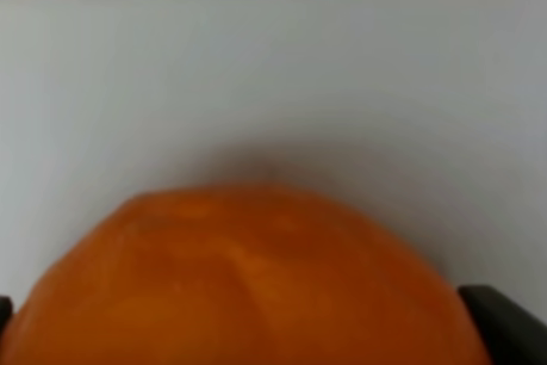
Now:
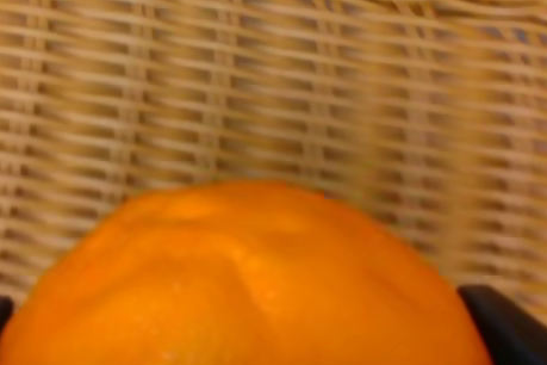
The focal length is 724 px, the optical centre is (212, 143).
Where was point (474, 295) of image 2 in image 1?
on the gripper
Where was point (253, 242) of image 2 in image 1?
moved
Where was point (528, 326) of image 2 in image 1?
on the gripper
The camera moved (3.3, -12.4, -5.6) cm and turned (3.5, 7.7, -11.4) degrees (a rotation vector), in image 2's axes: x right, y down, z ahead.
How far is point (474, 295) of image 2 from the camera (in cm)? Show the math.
Match in image 1: it moves with the camera, so can't triangulate
Depth ≈ 11.3 cm
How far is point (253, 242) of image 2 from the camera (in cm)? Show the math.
Match in image 1: it moved, so can't triangulate
Depth ≈ 9.3 cm
